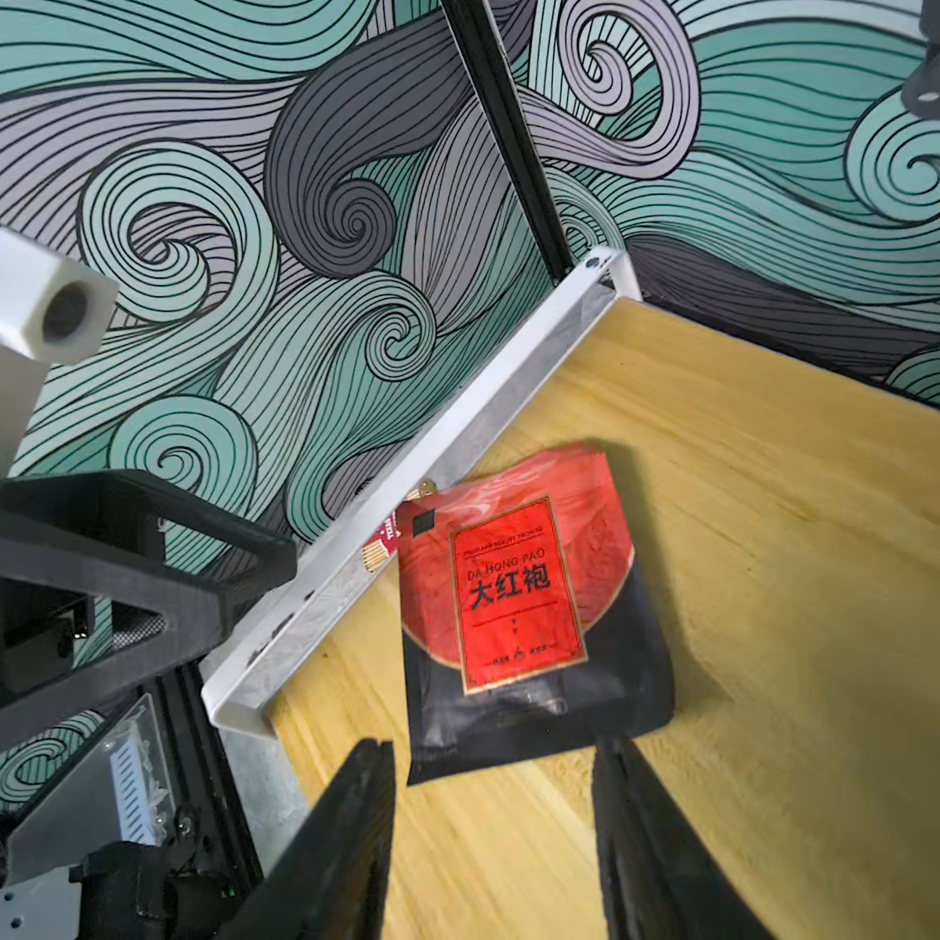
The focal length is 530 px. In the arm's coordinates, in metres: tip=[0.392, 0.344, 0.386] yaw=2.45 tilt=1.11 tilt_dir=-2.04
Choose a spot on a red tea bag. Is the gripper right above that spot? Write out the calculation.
Red tea bag: at (518, 602)
Where the gripper would land: (567, 790)
Offset right in the picture: about -0.010 m
Offset up in the picture: about 0.046 m
Picture right, in the arm's axes = (cos(yaw), sin(yaw)) = (cos(2.45), sin(2.45)) = (-0.770, 0.638)
Picture up, in the arm's axes = (-sin(yaw), cos(yaw)) = (-0.638, -0.770)
Move = offset right * picture right + offset up * picture up = -0.010 * (-0.770, 0.638) + 0.046 * (-0.638, -0.770) = (-0.022, -0.042) m
Goal = tip + move = (0.392, 0.344) + (-0.022, -0.042) = (0.370, 0.302) m
Length of the move = sqrt((-0.022)^2 + (-0.042)^2) = 0.047 m
Lined up (within 0.02 m)? 0.047 >= 0.02, so no
